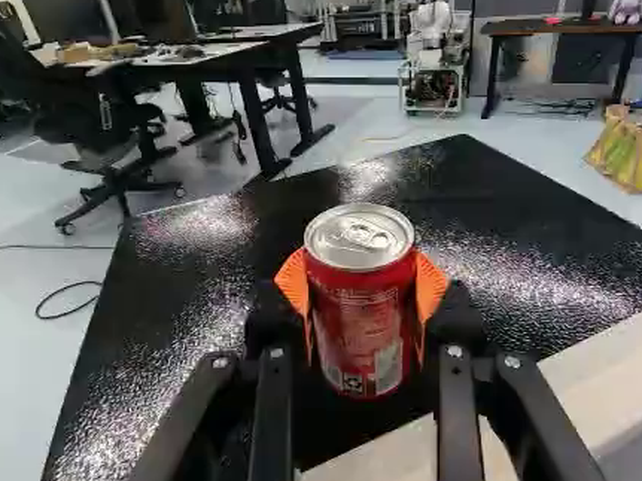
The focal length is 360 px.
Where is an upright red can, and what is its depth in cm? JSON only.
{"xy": [364, 319], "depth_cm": 16.7}
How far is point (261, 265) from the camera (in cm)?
33.1
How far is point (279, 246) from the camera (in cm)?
35.3
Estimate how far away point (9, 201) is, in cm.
227.1
